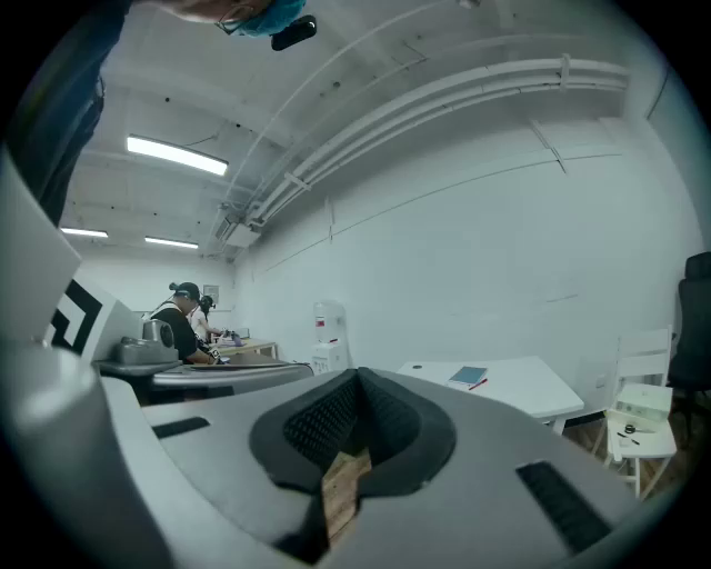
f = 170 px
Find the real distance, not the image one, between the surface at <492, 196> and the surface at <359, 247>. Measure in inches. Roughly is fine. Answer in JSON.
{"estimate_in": 53}
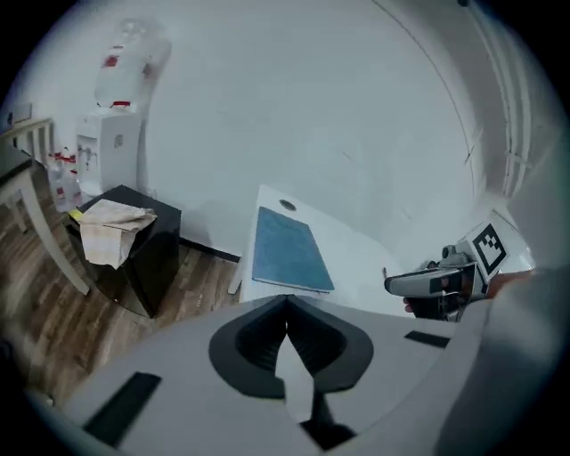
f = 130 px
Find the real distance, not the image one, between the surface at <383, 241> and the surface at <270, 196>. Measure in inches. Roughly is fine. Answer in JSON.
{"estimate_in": 46}
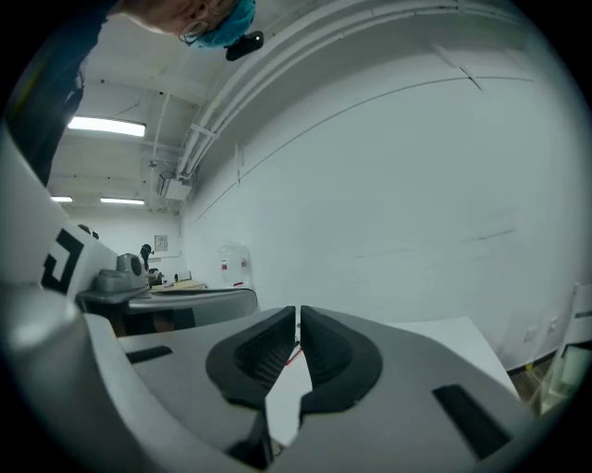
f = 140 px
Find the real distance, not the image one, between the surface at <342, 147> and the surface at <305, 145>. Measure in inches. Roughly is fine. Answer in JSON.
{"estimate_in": 13}
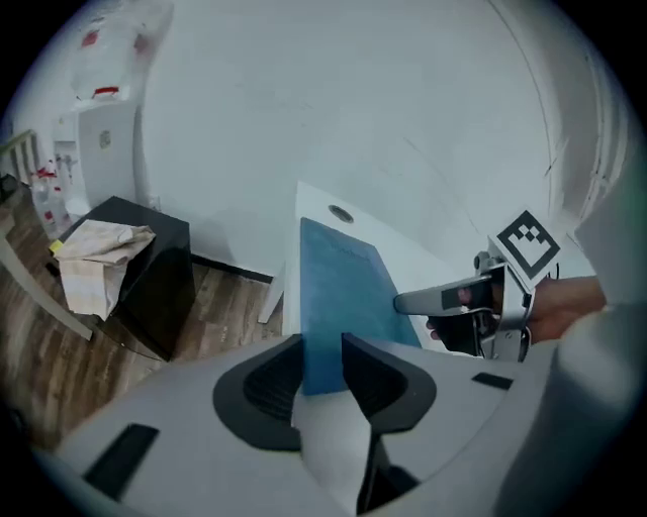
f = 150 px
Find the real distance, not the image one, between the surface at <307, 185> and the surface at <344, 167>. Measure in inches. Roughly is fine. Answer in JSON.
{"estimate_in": 11}
